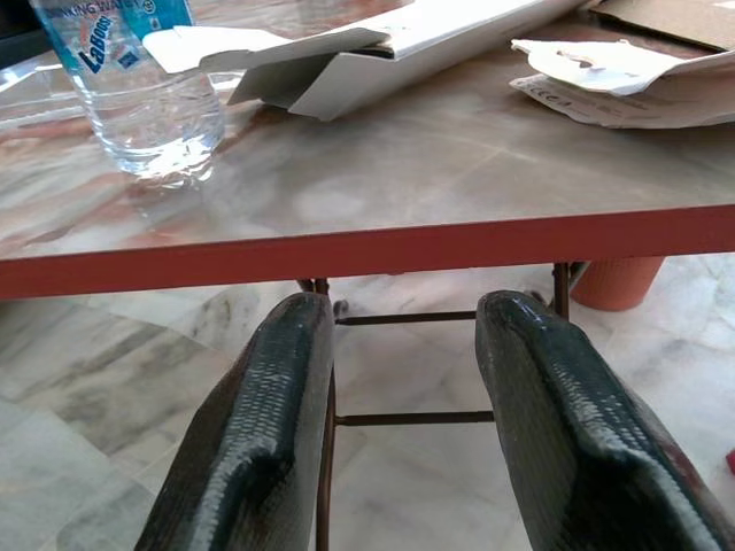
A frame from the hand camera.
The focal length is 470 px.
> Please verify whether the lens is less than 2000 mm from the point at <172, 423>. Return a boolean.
True
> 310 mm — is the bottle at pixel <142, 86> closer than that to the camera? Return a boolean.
True
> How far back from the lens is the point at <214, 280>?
169 mm.
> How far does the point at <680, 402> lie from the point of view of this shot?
913 mm.
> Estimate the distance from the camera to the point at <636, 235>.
148 mm.
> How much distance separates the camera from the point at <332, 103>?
209 mm.
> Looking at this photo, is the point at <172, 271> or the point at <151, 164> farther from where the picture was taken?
The point at <151, 164>.
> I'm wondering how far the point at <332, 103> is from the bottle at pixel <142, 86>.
77 mm.
